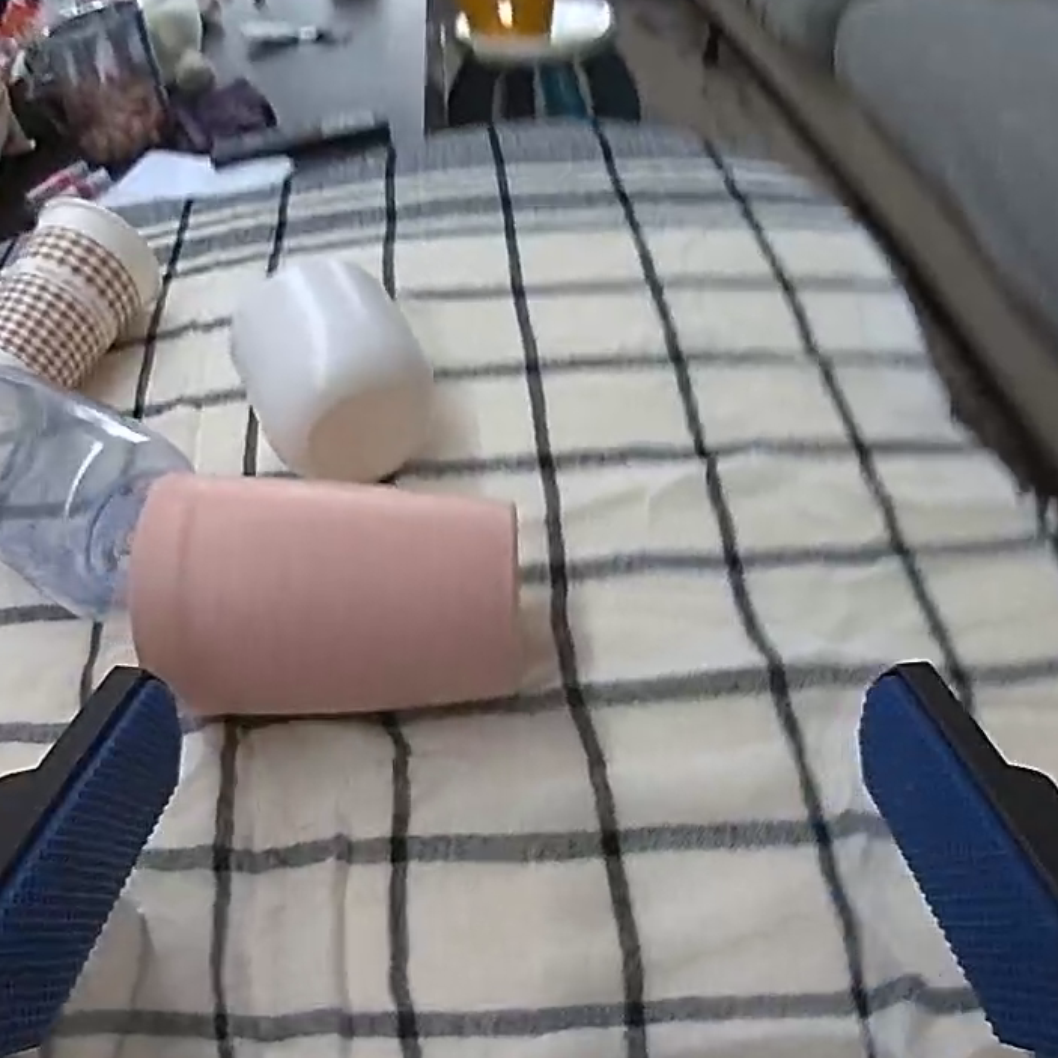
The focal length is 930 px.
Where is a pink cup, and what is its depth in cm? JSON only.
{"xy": [267, 593], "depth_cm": 23.9}
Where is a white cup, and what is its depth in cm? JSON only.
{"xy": [325, 355], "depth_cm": 31.9}
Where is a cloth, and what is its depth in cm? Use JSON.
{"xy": [568, 1007], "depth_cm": 20.4}
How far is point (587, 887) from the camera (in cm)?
23.0
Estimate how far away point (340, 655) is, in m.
0.24
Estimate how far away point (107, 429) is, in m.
0.29
